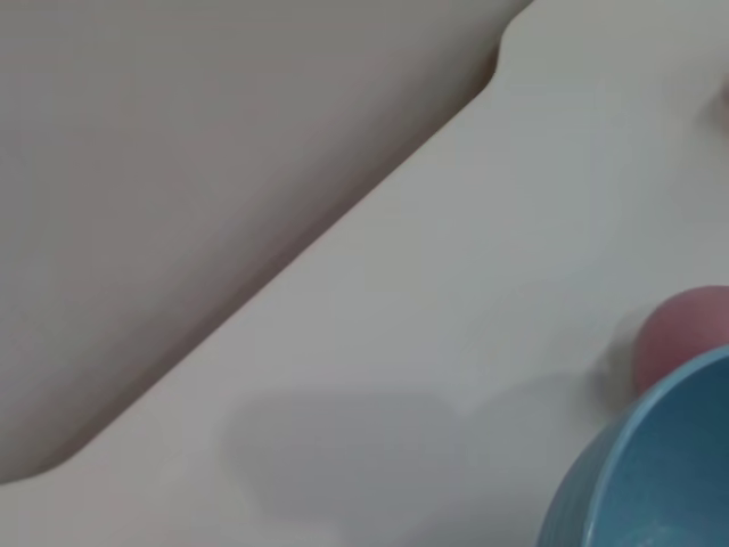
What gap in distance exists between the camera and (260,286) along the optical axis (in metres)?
0.417

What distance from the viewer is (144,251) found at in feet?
1.084

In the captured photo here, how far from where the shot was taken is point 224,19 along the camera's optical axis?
0.290m

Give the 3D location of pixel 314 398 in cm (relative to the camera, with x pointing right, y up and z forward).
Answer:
(-2.0, -5.9, 33.5)

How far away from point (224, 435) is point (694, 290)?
0.713 ft

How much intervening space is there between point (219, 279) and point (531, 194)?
0.179m

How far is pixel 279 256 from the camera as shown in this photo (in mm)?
417

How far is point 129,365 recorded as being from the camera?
0.369m

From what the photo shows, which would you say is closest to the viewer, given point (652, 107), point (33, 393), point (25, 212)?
point (25, 212)

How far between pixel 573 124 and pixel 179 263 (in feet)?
0.778

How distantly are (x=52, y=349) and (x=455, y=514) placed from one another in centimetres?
19.6

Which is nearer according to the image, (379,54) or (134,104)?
(134,104)

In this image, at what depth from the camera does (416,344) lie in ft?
1.126

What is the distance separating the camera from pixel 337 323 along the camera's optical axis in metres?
0.355

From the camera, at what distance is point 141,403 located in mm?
345

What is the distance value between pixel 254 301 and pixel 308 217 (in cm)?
7.3

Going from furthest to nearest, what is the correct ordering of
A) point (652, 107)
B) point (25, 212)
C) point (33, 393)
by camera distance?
point (652, 107) → point (33, 393) → point (25, 212)

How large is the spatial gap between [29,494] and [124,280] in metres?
0.108

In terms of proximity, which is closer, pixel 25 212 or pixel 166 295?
pixel 25 212

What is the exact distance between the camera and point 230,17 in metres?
0.292

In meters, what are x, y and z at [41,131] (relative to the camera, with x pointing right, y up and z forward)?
(-0.115, 0.053, 0.256)

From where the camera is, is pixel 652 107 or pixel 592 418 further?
pixel 652 107

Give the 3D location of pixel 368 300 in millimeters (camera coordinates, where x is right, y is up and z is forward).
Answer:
(6, -12, 360)
